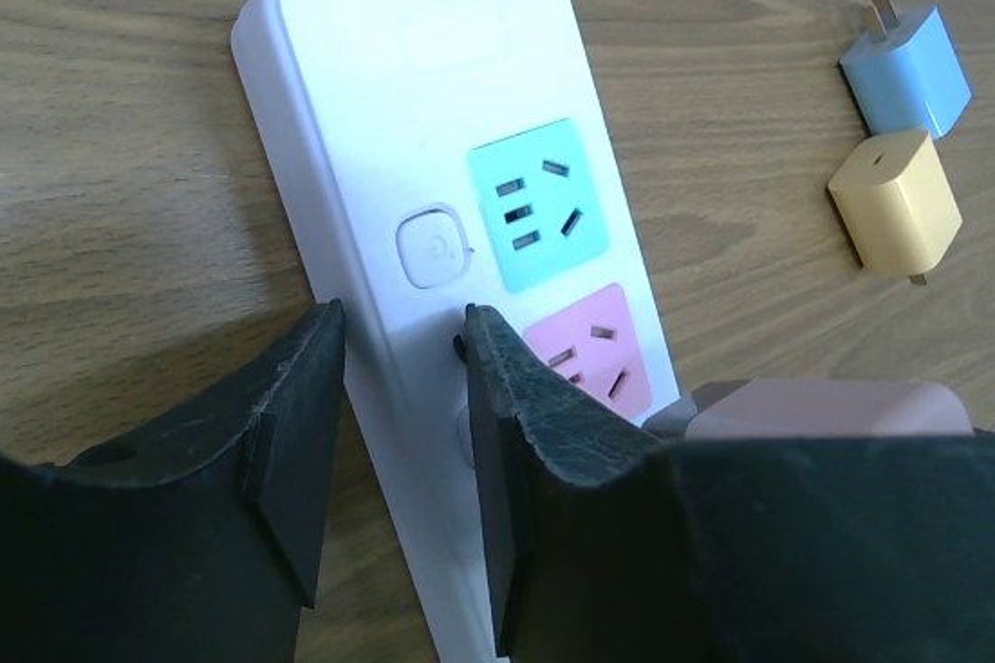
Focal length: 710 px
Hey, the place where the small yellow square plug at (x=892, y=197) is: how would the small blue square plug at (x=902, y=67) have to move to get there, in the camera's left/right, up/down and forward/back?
11 mm left; 51 mm down; 11 mm back

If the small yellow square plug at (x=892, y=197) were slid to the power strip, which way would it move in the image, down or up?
up

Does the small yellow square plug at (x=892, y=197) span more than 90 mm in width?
no

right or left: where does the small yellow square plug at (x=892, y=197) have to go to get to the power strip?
left

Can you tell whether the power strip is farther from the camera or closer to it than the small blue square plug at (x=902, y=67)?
closer

